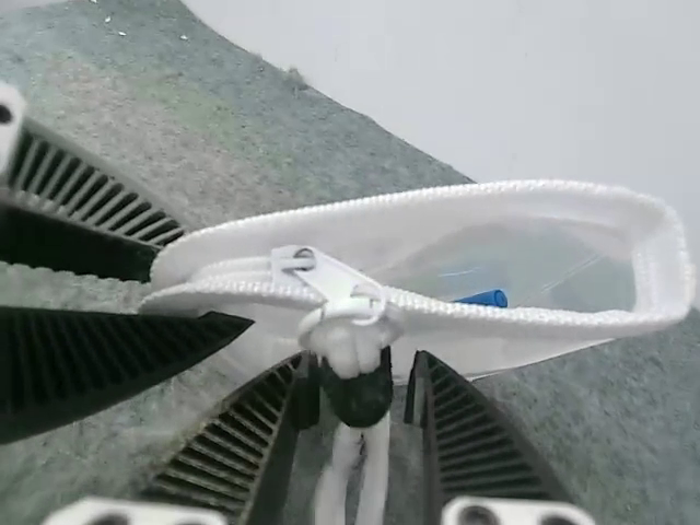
(1) the depth at point (119, 370)?
Solution: 0.113 meters
(2) Point (168, 184) — depth?
Solution: 0.386 meters
(3) Point (168, 184) is how far from point (218, 189)?
Solution: 0.037 meters
